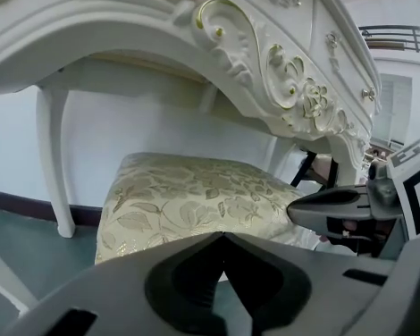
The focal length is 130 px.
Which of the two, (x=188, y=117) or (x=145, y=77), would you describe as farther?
(x=188, y=117)

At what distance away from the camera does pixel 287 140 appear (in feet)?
1.982

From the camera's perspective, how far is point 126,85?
36.8 cm

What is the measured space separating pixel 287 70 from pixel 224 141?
19.69 inches

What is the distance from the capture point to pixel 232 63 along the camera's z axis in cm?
7.6

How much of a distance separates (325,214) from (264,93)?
139 mm

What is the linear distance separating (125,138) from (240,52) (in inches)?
19.23

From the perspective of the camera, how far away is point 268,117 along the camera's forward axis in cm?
11.2

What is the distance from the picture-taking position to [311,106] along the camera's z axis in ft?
0.369

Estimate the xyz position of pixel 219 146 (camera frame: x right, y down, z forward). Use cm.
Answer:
(4.1, -9.3, 59.1)

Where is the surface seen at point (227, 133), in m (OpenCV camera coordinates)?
(0.075, -0.151, 0.578)

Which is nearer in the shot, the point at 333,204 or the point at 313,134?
the point at 333,204

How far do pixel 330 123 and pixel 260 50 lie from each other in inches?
5.78

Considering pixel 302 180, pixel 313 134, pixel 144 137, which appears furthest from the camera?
pixel 302 180

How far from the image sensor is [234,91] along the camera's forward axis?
95mm

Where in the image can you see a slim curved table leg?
(53, 162)

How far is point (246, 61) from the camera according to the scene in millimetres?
77

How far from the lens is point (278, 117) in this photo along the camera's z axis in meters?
0.111
